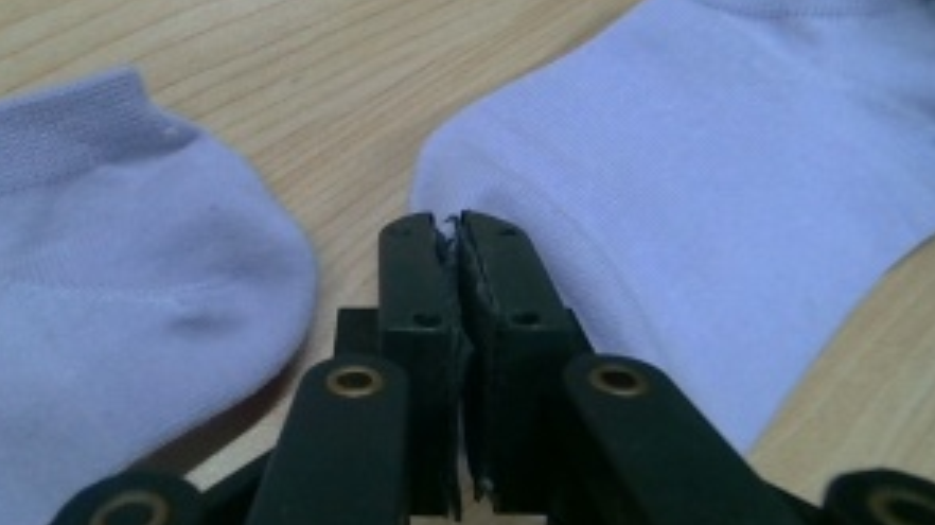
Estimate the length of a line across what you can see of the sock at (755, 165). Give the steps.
Physical size ~ 8.1 cm
Edge pixels: (618, 23), (870, 284)
Size in pixels = sqrt((870 - 618)**2 + (284 - 23)**2) = 363 px
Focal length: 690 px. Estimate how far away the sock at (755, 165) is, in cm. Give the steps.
Distance from the camera = focal length * physical size / size in pixels = 690 * 8.1 / 363 = 15.4 cm
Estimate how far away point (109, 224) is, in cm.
12.3
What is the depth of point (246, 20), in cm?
16.3
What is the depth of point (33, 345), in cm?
10.4
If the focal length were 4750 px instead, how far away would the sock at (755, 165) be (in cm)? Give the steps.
Distance from the camera = focal length * physical size / size in pixels = 4750 * 8.1 / 363 = 106.0 cm
